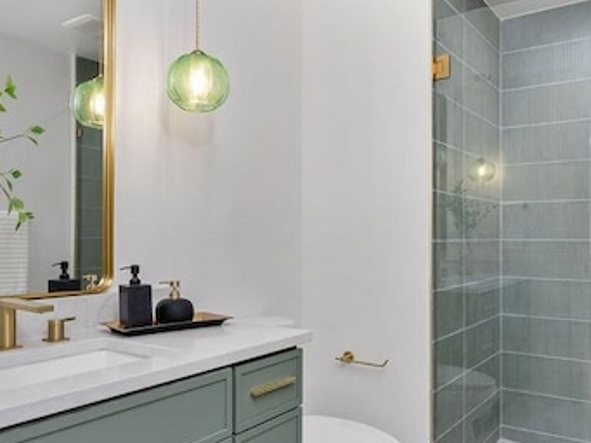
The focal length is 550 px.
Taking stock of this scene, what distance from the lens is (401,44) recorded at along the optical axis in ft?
8.35

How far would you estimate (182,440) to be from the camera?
129 cm

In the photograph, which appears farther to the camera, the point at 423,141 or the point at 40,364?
the point at 423,141

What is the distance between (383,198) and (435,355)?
75 centimetres

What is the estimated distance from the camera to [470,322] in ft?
9.15

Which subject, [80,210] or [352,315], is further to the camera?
[352,315]

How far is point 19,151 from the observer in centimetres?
164

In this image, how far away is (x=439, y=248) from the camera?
249 cm

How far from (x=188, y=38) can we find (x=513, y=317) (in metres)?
2.22

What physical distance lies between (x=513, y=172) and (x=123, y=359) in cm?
227

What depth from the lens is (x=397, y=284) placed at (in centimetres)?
250

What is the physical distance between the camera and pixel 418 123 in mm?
2487

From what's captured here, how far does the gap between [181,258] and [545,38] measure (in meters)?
2.27

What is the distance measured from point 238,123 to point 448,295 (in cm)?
123

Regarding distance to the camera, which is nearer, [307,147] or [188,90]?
[188,90]

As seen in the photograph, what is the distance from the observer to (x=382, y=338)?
8.26ft

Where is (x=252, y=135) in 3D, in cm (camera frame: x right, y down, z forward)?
(-19, -38, 249)

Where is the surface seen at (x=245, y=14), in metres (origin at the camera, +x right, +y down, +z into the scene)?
(-0.22, -0.90, 2.48)

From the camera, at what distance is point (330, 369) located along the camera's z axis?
267cm

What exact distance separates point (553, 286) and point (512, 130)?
852 millimetres

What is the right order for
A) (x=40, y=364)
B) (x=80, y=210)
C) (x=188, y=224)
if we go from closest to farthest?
(x=40, y=364) → (x=80, y=210) → (x=188, y=224)

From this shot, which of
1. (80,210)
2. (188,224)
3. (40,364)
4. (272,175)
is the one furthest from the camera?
(272,175)

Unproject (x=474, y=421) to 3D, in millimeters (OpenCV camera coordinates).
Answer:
(913, 1028, 2796)
